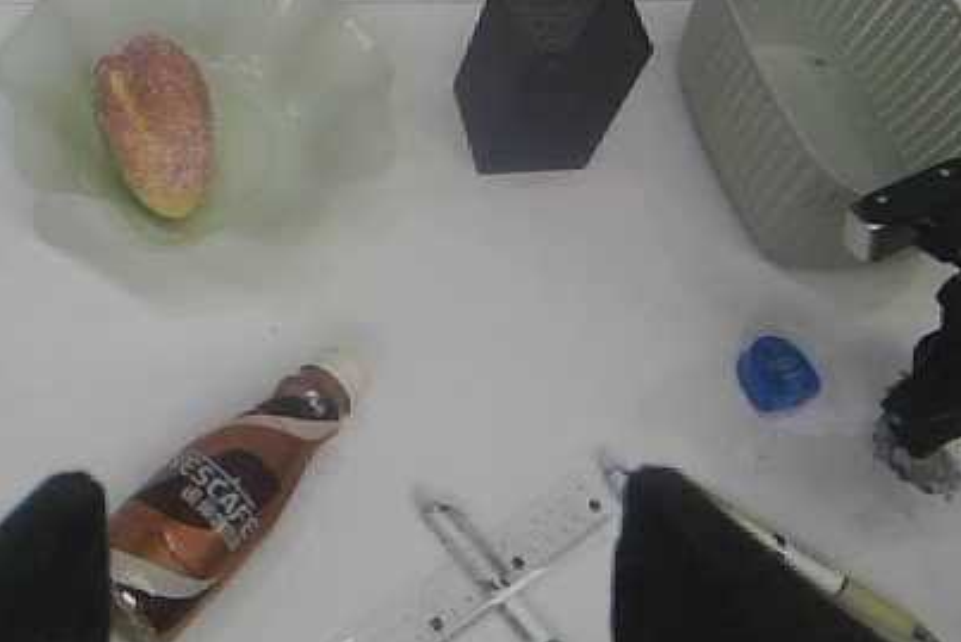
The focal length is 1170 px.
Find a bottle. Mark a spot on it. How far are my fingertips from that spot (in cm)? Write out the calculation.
Where the fingertips would meet: at (363, 555), depth ≈ 12.0 cm
Bottle: at (191, 523), depth ≈ 50.4 cm
Ahead = object depth - fingertip depth = 50.4 - 12.0 = 38.4 cm
Right of the fingertips ≈ -6.7 cm
Down from the fingertips ≈ 8.8 cm
Total distance = √(ahead² + right² + down²) = √(38.4² + (-6.7)² + 8.8²) = 40.0 cm
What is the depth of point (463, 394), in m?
0.62
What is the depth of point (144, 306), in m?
0.62
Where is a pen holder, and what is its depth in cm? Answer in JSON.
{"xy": [542, 56], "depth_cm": 62.4}
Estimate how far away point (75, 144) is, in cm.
64.2
